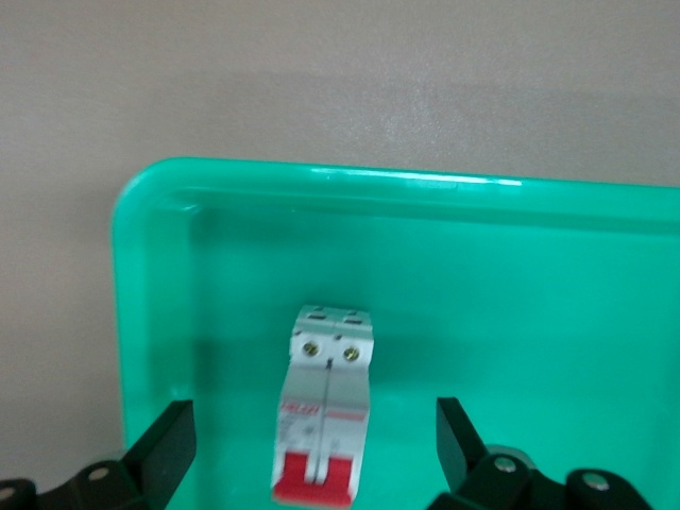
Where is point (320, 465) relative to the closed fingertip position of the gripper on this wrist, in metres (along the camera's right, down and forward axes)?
(0.002, 0.025, 0.001)

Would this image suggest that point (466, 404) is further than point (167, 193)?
Yes

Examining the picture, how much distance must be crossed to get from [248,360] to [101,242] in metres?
0.100

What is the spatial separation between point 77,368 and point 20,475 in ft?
0.281

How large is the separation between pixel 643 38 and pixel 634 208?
7.9 cm

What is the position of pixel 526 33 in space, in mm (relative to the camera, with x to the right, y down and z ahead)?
(85, -103, 188)

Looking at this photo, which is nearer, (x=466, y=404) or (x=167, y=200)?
(x=167, y=200)

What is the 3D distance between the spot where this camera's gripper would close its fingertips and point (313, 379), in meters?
0.013

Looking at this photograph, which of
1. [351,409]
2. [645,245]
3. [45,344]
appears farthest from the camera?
[45,344]

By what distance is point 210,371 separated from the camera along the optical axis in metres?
0.230

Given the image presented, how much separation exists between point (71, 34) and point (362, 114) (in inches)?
5.63

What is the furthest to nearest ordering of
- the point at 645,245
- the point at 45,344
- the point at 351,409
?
1. the point at 45,344
2. the point at 645,245
3. the point at 351,409

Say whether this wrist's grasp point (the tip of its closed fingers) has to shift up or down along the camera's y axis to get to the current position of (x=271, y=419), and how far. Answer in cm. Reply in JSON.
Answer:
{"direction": "down", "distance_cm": 3.4}

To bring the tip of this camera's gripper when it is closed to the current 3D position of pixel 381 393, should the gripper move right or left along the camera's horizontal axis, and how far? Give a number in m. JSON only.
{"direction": "right", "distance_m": 0.033}

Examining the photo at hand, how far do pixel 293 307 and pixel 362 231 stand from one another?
0.055 metres

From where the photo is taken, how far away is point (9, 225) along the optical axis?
215mm

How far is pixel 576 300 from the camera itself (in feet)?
0.708

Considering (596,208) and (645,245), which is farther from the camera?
(645,245)

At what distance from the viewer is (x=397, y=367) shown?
8.95 inches

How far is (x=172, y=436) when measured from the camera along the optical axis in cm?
13.0

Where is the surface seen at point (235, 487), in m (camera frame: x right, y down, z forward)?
(-0.065, 0.140, 0.248)

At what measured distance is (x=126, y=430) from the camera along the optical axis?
20.8 centimetres

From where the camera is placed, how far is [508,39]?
189 millimetres

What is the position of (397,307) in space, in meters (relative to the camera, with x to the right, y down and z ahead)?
(0.029, 0.027, 0.219)

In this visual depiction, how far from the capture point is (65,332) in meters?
0.229

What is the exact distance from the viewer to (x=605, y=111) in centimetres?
19.5

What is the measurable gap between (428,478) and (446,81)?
0.726 ft
